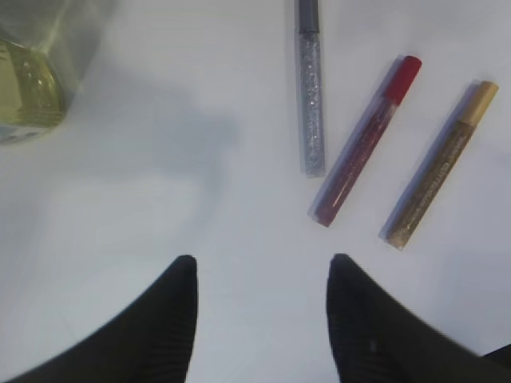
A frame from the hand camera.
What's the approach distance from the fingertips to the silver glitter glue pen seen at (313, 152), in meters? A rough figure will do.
0.17 meters.
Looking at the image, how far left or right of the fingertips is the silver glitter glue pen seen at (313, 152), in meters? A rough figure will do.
0.04 meters to the right.
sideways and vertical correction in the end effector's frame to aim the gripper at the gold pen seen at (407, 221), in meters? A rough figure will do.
0.10 meters to the right, then 0.05 meters down.
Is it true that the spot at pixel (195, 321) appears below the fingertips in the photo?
Yep.
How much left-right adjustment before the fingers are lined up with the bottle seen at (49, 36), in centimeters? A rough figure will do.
15 centimeters to the left.
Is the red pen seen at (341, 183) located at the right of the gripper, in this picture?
Yep.
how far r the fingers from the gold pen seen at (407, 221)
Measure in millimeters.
188 millimeters.
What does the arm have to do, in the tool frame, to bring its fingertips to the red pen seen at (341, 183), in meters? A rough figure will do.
0.06 meters to the right, then 0.03 meters down, then 0.16 meters forward.
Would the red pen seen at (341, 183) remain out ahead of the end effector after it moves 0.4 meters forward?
Nope.
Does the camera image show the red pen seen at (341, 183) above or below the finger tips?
Above.
